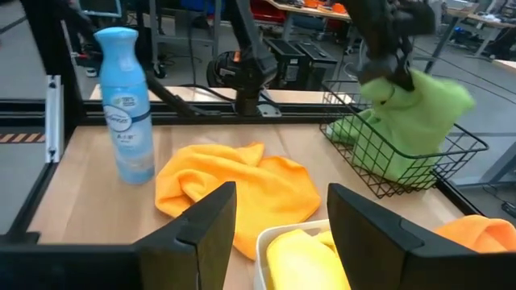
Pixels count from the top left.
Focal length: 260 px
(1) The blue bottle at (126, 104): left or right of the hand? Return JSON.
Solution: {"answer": "left"}
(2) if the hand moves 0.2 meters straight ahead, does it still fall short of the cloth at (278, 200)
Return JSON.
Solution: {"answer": true}
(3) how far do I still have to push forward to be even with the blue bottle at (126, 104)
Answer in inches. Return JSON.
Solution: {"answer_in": 9.4}
